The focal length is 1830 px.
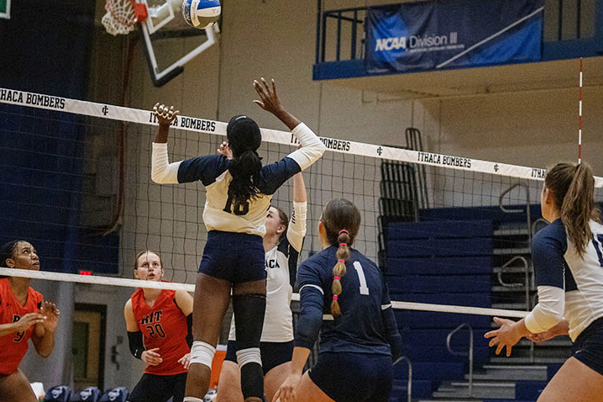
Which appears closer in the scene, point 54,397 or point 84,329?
point 54,397

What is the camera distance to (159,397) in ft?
41.9

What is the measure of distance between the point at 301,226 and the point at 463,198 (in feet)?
57.9

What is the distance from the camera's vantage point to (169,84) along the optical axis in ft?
111

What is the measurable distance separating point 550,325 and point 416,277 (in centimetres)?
1881

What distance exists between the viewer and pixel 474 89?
96.1 feet

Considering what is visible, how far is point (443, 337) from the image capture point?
2631cm

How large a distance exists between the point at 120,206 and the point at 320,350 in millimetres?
21308

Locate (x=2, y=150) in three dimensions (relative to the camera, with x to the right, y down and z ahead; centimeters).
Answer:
(-454, -76, 2785)

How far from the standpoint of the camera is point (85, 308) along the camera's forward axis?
103 feet

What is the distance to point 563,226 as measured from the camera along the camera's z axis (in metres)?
8.29

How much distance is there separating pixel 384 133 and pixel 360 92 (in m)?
1.12

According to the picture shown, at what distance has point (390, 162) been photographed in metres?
28.8

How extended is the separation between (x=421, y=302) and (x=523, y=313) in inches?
433

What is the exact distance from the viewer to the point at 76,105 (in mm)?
12453

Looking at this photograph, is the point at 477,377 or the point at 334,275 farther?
the point at 477,377

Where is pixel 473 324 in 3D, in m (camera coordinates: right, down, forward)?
(2.46, 1.76, 26.15)

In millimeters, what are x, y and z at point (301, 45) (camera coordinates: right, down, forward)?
(-7, -2728, 32184)

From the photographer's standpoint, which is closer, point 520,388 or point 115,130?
point 520,388

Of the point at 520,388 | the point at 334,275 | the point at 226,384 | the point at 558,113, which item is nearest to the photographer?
the point at 334,275

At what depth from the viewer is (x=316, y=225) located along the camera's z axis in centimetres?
2837

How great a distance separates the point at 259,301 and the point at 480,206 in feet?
58.0

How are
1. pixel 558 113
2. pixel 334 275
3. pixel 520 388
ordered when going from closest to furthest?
pixel 334 275 → pixel 520 388 → pixel 558 113
